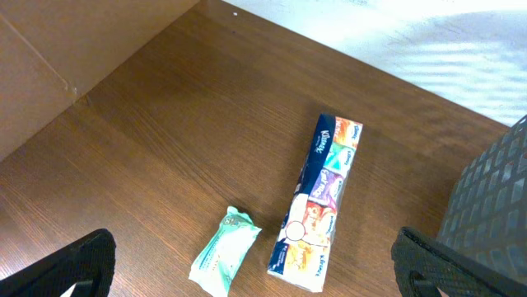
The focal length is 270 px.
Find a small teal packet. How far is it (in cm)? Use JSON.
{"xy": [216, 263], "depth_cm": 36.2}
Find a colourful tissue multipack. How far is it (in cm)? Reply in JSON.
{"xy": [300, 252], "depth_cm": 35.4}
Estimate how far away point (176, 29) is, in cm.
65.0
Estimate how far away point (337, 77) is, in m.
0.57
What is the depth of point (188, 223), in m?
0.43
